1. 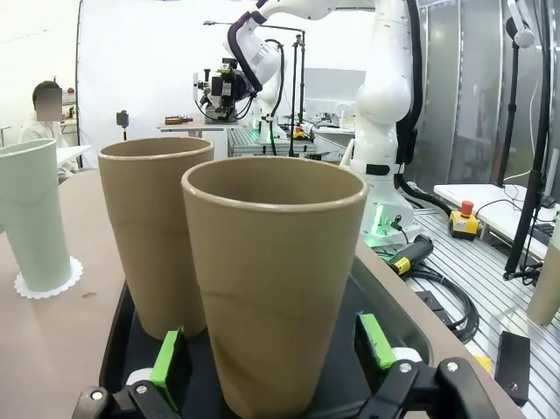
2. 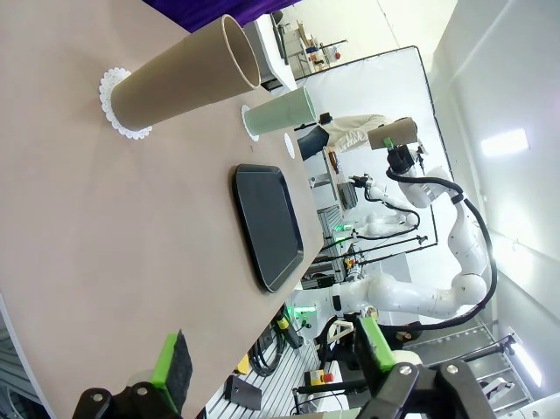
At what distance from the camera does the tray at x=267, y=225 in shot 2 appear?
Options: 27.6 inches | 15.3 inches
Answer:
27.6 inches
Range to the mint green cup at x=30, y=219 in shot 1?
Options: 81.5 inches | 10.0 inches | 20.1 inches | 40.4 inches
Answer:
10.0 inches
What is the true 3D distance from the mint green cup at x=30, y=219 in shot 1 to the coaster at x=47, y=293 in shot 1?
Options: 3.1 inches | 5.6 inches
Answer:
3.1 inches
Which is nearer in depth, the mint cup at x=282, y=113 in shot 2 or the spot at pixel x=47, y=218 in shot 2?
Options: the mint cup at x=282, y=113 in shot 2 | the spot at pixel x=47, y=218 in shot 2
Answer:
the spot at pixel x=47, y=218 in shot 2
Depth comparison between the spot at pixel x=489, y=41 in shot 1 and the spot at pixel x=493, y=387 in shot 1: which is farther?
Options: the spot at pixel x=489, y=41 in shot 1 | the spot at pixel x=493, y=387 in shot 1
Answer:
the spot at pixel x=489, y=41 in shot 1
